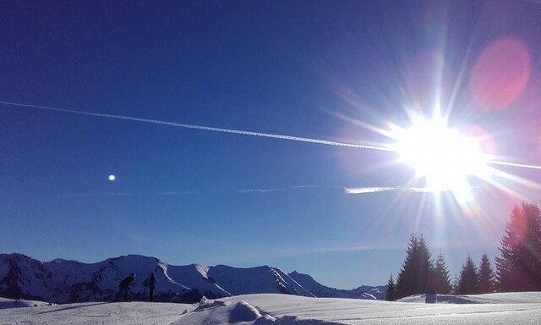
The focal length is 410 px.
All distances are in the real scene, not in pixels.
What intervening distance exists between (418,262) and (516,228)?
42.9 ft

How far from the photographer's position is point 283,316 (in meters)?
6.91

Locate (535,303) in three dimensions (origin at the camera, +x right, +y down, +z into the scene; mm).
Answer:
(5786, 3073, 8898)

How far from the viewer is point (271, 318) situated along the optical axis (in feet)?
24.3

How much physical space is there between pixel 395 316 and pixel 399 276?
4641cm

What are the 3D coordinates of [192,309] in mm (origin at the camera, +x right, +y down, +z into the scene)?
(-2993, 5614, 15602)

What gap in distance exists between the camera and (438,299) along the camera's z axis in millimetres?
15203

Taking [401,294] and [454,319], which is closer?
[454,319]

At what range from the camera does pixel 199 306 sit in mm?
15852

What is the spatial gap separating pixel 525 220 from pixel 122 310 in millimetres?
36782

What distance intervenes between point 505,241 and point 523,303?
33748 millimetres

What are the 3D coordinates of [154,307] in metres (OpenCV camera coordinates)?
(-4.61, 5.75, 16.17)

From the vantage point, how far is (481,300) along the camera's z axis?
12469 mm

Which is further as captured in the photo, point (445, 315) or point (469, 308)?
point (469, 308)

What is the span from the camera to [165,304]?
1800 cm

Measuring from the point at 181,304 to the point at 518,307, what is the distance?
1542 centimetres

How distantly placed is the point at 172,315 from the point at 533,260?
112 ft

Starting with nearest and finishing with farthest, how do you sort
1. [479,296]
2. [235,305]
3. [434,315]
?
[434,315]
[235,305]
[479,296]

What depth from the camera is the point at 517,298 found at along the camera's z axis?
452 inches

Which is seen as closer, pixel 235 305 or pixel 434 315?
pixel 434 315

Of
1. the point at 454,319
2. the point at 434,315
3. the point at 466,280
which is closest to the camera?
the point at 454,319

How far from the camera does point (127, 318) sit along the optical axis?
497 inches

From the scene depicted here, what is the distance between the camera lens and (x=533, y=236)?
36.2 meters
